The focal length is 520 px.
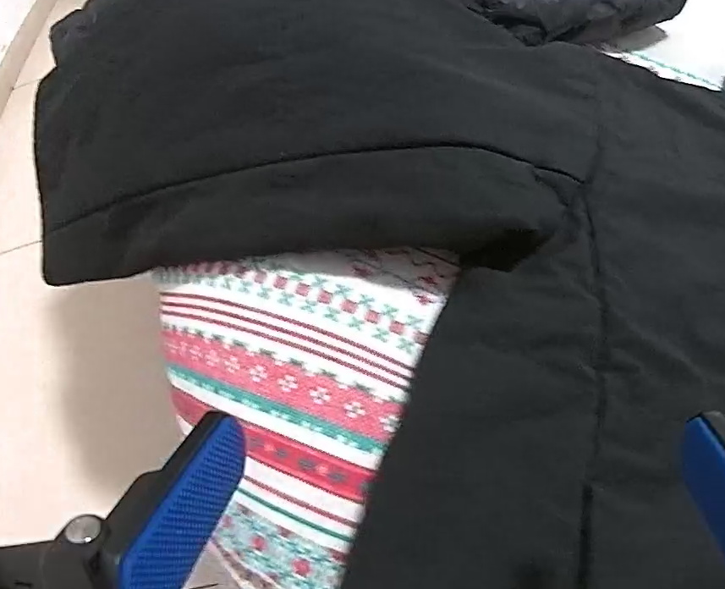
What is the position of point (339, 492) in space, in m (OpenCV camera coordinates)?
(-0.011, 0.074, 0.187)

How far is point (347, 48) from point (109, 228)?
0.170 m

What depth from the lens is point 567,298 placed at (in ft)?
0.706

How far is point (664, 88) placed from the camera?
323mm

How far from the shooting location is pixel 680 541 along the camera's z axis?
15.3cm

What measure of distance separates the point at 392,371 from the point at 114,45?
0.878ft

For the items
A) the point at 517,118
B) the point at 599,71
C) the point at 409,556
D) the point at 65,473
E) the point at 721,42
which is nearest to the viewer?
the point at 409,556

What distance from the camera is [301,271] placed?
0.786ft

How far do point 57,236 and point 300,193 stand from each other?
0.201 metres

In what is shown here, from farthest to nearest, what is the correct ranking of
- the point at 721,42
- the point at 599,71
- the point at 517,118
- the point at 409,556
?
the point at 721,42
the point at 599,71
the point at 517,118
the point at 409,556

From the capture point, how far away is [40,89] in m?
0.325

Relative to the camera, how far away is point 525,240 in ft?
0.756

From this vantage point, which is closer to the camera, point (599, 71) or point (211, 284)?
point (211, 284)

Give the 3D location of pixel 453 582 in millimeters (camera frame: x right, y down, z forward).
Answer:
(26, 95, 151)

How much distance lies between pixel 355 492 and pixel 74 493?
59.5 centimetres

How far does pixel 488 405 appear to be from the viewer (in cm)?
18.9

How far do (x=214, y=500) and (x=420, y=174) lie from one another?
0.547ft

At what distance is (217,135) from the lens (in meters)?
0.251

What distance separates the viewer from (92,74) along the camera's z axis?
0.946ft

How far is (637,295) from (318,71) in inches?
7.46

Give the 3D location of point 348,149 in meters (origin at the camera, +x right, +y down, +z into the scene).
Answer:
(-0.008, -0.066, 0.233)

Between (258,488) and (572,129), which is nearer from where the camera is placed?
(258,488)

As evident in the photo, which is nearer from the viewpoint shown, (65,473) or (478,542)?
(478,542)
